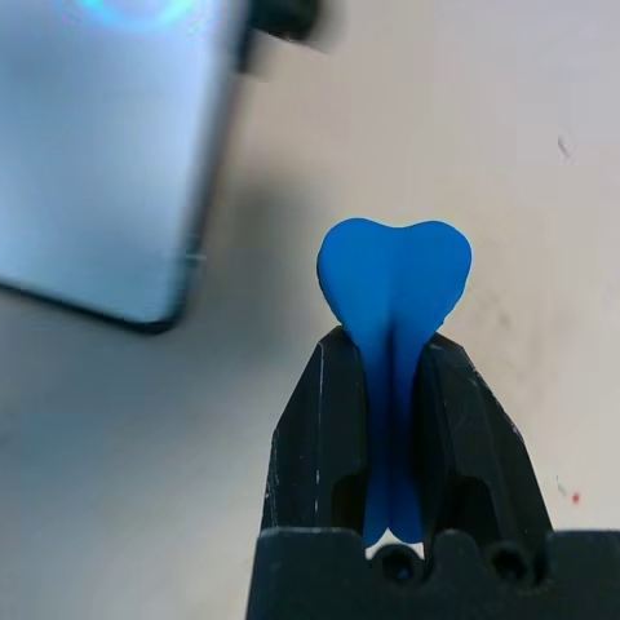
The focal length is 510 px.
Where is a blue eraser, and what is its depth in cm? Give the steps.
Location: (393, 277)
Edge pixels: (395, 227), (395, 532)
Size in the image = 532 - 227 = 305 px
True size ≈ 6.1 cm
Depth = focal length * true size / size in the image = 510 * 6.1 / 305 = 10.2 cm
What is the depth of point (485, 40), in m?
0.182
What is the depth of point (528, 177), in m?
0.179
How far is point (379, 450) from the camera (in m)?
0.102
